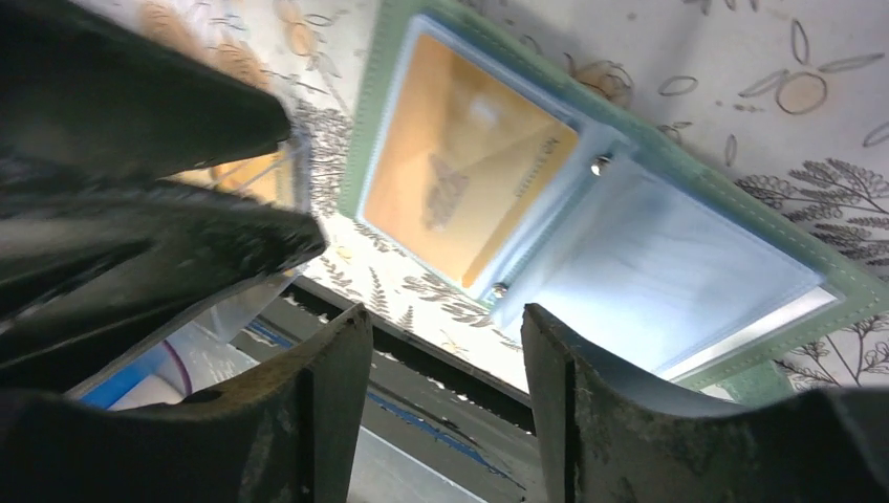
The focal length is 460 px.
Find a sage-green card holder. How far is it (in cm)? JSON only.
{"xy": [640, 245], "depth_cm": 14.5}
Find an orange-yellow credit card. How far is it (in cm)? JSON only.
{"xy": [476, 151], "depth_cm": 14.4}
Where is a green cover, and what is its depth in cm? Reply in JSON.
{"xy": [853, 285], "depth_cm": 12.1}
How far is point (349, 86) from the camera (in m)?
0.163
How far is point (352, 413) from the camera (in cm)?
12.0
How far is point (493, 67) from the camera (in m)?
0.126
